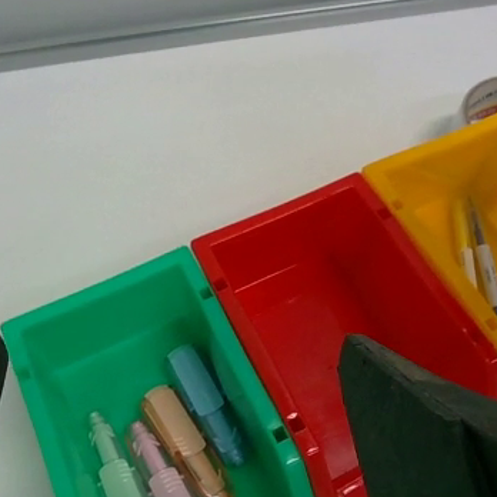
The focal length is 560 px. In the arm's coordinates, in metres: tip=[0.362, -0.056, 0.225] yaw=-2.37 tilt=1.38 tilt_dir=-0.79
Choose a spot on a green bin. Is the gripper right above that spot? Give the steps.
Green bin: at (94, 294)
Spot straight below the gripper: (202, 475)
Error right in the image ≈ -0.059 m
Error up in the image ≈ 0.092 m
Image right, in the arm's axes = (cos(yaw), sin(yaw)) = (cos(-2.37), sin(-2.37)) = (-0.717, -0.697)
Image up, in the arm's axes = (-sin(yaw), cos(yaw)) = (0.697, -0.717)
Move = error right × image right + error up × image up = -0.059 × (-0.717, -0.697) + 0.092 × (0.697, -0.717) = (0.106, -0.025) m
Target = tip + move = (0.362, -0.056) + (0.106, -0.025) = (0.468, -0.081) m
Distance to move = √(0.106² + (-0.025)²) = 0.109 m
Lined up (within 0.02 m)? 0.109 ≥ 0.02, so no
